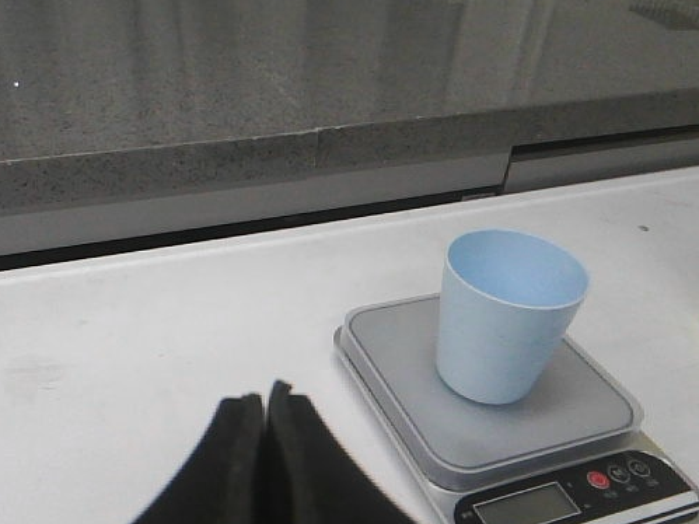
Q: To reach the scale at <542, 440>, which vertical direction in the picture must the cup travel?
A: down
Q: With the wrist camera held in place, toward which side should the scale at <542, 440> be moved to centre it horizontally in the image?
A: left
Q: Which way does the cup need to move, left or right, to be horizontally centred in the photo?
A: left
Q: In the robot's view, is the cup wider than 10cm? Yes or no?
A: no
